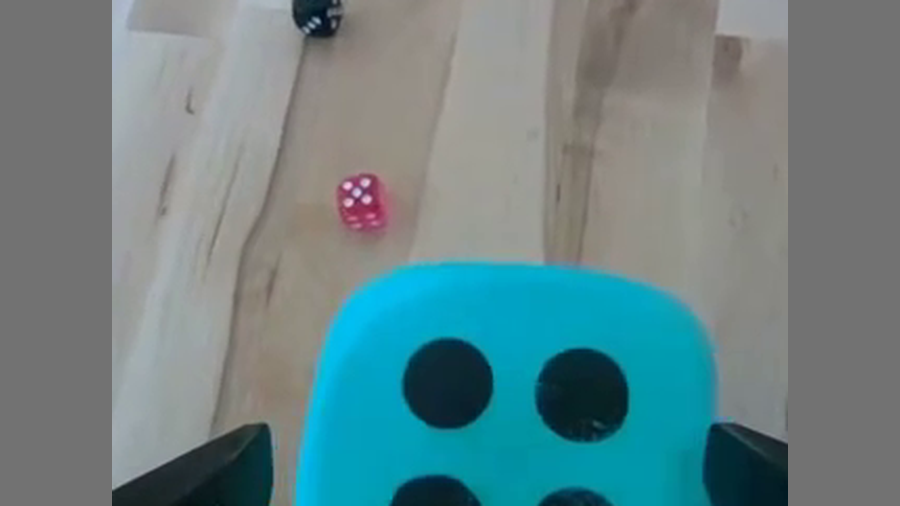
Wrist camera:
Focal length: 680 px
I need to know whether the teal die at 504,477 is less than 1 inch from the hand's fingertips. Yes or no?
yes
